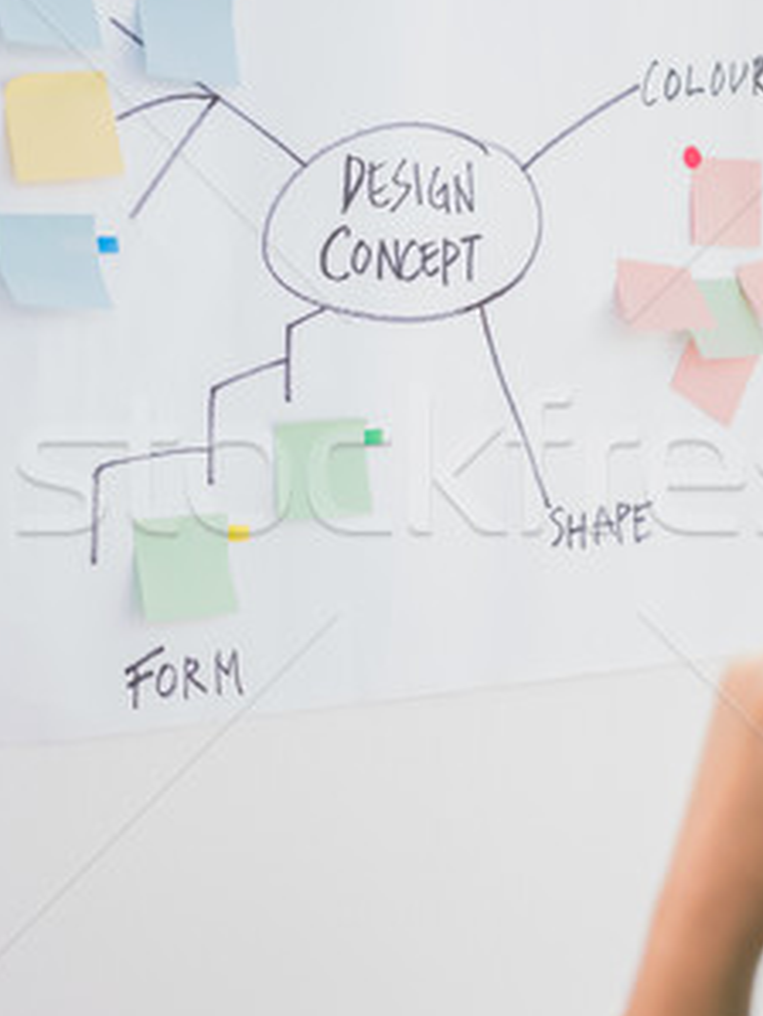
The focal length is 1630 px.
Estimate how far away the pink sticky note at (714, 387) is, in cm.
156.7
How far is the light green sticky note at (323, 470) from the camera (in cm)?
135.7
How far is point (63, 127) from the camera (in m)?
1.224
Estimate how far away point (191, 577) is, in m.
1.299
